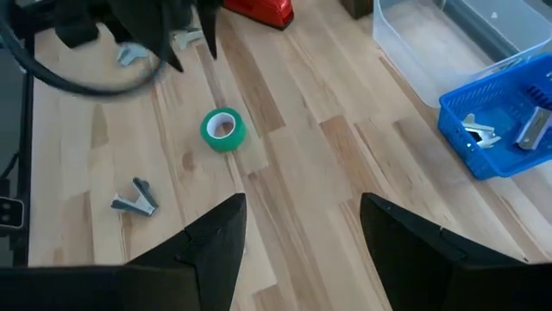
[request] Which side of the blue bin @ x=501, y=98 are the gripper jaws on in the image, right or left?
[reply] left
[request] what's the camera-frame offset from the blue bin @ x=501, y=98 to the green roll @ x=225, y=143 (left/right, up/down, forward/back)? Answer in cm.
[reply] left: 38.2 / down: 6.2 / forward: 2.1
